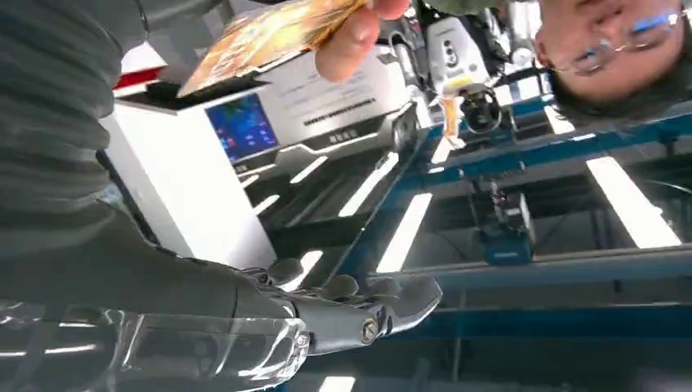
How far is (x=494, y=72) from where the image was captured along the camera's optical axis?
6.076 ft

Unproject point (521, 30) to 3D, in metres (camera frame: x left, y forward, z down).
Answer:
(-0.870, 1.745, -0.838)

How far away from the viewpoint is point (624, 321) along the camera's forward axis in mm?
1774

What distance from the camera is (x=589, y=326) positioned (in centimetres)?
186.1

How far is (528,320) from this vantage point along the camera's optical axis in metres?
2.020

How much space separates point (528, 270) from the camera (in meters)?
2.266

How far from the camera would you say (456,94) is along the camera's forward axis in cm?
196.6

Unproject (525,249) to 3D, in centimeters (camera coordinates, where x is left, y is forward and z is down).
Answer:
(-105.7, 208.2, 30.1)

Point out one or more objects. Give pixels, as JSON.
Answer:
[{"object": "card", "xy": [270, 32]}]

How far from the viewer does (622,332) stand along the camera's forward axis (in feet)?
5.864

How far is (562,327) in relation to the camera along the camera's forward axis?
76.02 inches
